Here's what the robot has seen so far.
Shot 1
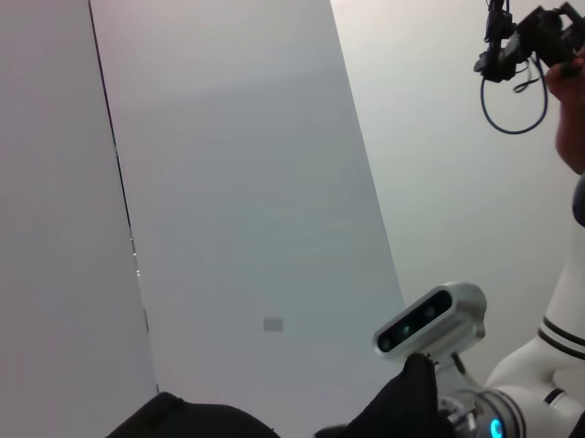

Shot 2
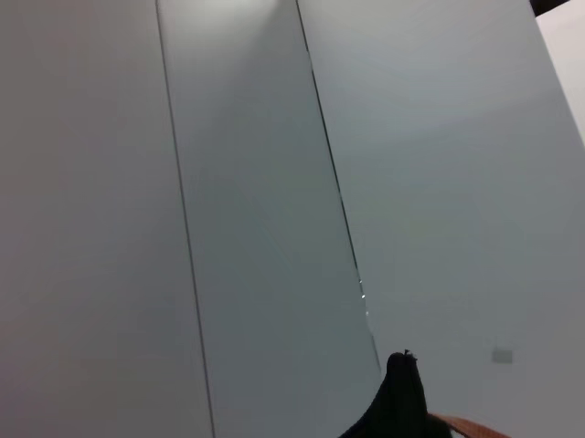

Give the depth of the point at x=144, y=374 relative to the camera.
The point at x=144, y=374 sits about 55.6 centimeters away.
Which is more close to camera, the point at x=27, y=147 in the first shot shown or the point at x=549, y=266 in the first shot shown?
Pretty sure it's the point at x=27, y=147 in the first shot shown.
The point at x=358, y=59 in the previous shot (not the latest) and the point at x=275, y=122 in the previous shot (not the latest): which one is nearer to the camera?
The point at x=275, y=122 in the previous shot (not the latest), I think.
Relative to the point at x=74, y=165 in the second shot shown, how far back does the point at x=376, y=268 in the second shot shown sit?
Roughly 44.6 centimeters.
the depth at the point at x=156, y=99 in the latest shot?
I'd estimate 70.5 centimeters.
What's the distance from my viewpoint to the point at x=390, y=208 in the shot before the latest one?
About 174.9 centimeters.
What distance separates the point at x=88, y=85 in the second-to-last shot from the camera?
Depth: 93.5 centimeters.
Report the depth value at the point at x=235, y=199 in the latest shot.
That's 80.5 centimeters.
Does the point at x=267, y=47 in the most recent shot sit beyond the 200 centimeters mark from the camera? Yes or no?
no
